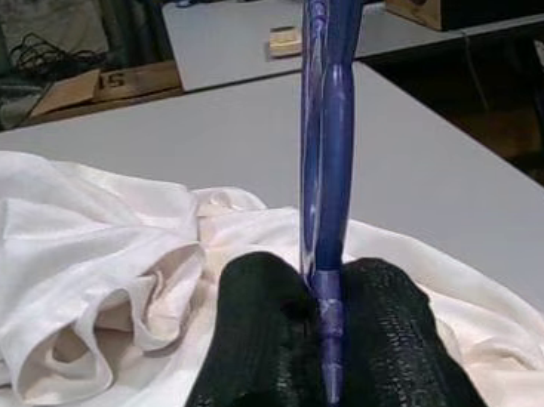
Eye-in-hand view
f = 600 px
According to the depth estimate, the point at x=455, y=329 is 9 inches from the camera.
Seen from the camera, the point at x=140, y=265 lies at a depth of 11 inches.
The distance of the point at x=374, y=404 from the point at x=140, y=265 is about 9 inches.
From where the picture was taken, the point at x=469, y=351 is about 9 inches away.
